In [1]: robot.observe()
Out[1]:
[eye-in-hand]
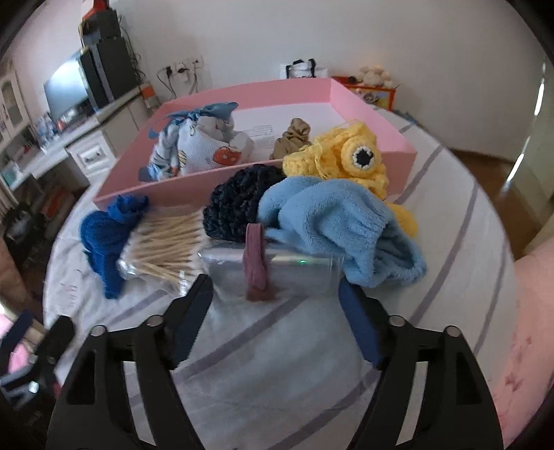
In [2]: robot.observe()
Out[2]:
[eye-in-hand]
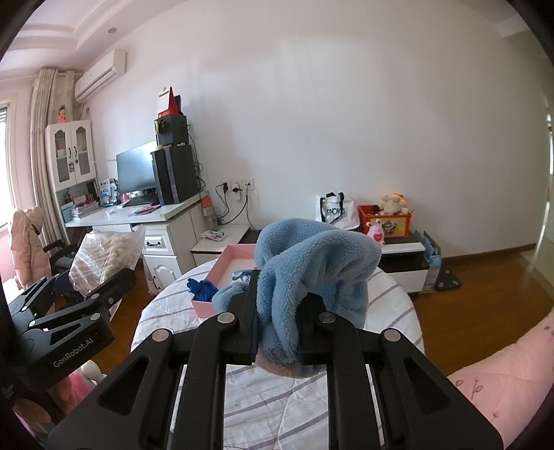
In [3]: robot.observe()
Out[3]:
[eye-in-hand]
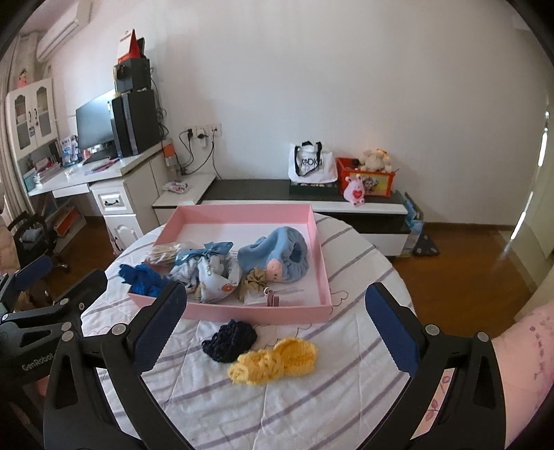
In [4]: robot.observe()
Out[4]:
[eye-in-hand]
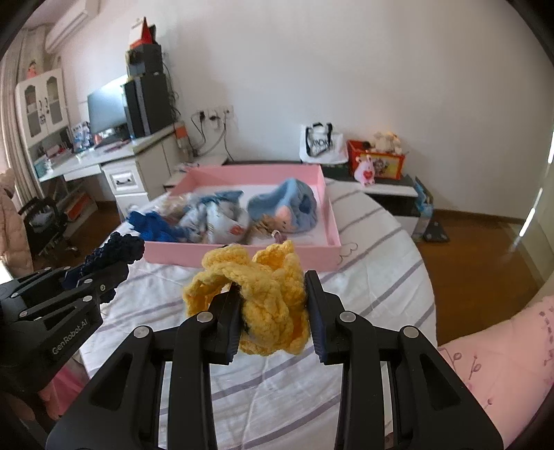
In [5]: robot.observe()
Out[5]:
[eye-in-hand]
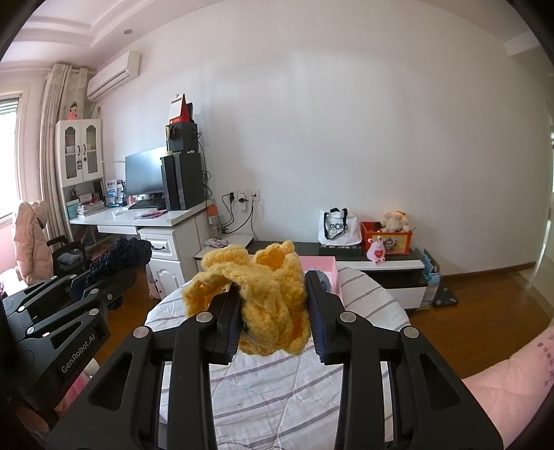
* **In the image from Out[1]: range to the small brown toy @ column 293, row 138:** 7 inches
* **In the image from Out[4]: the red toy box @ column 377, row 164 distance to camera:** 45 inches
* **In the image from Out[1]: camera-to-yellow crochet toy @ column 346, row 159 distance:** 4 inches
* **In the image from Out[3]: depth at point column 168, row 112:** 47 inches
